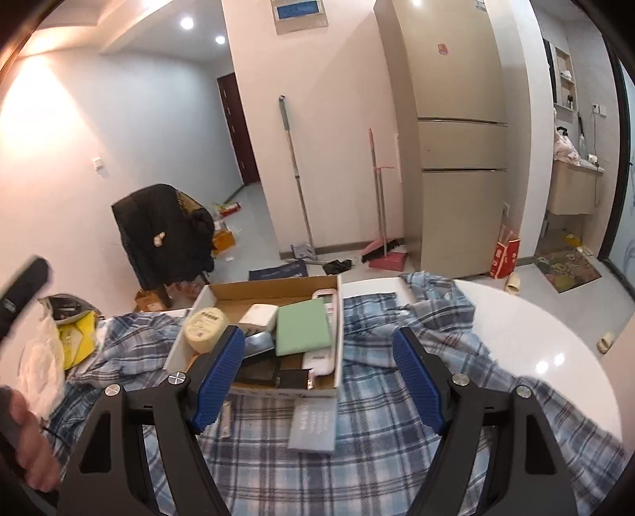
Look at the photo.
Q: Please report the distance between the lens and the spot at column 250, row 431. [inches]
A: 9.1 inches.
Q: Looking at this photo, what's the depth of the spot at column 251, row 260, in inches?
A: 78.9 inches.
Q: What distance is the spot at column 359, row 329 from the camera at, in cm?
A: 32.2 centimeters.
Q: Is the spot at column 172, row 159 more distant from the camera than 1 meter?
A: Yes.
